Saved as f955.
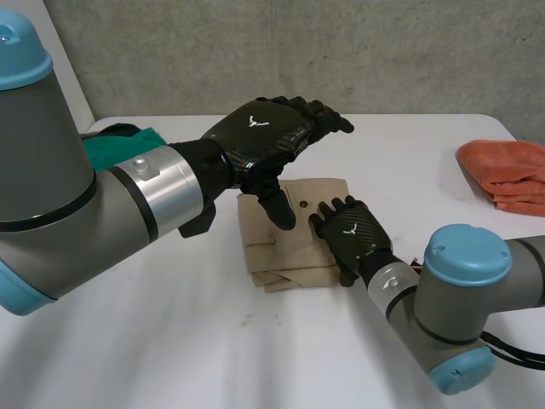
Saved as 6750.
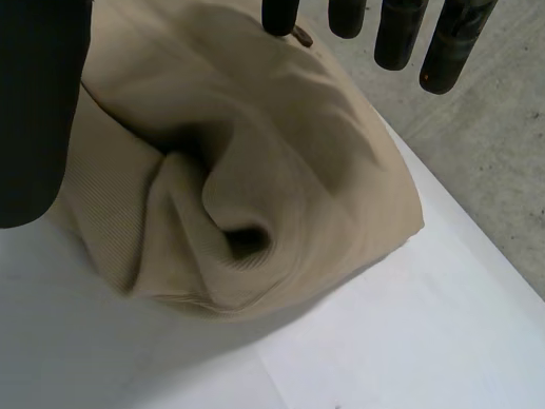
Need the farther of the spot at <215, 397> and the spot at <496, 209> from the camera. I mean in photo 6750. The spot at <496, 209>
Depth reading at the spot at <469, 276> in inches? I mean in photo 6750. 15.0 in
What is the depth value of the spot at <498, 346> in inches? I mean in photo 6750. 12.1 in
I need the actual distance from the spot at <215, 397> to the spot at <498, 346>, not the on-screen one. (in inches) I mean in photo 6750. 10.3 in
